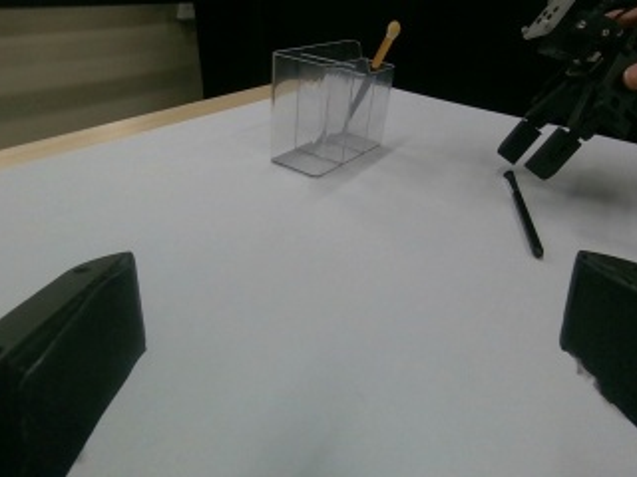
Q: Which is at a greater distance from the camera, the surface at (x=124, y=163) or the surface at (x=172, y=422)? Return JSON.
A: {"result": "surface at (x=124, y=163)"}
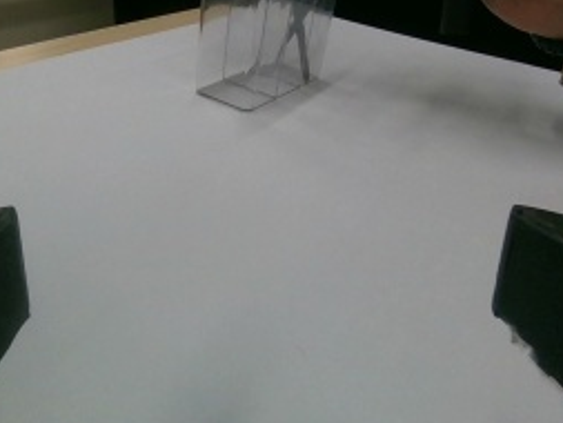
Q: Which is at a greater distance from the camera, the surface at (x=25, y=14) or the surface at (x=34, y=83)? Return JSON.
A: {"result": "surface at (x=25, y=14)"}
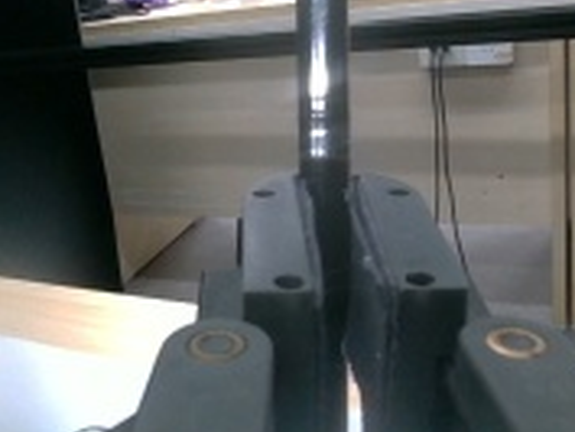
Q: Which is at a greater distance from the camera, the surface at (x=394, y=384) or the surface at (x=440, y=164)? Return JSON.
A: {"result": "surface at (x=440, y=164)"}
